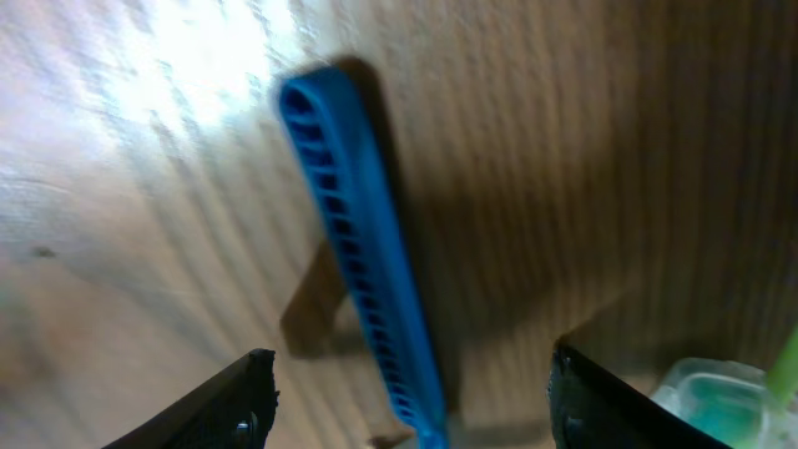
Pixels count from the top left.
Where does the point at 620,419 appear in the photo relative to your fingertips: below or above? below
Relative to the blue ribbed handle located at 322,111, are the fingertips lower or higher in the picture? lower
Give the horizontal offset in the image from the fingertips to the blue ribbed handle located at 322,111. left by 1.1 centimeters
